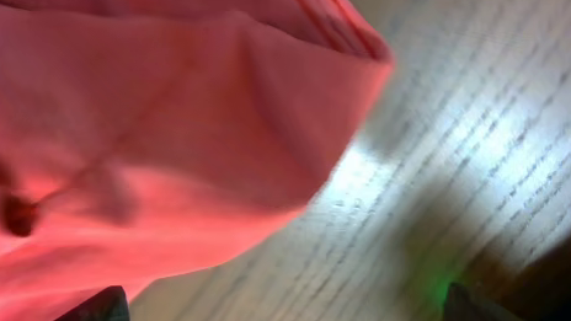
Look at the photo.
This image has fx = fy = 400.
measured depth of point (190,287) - 152 mm
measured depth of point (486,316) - 77 mm
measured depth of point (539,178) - 128 mm
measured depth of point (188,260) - 143 mm
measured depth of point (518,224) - 135 mm
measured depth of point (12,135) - 123 mm
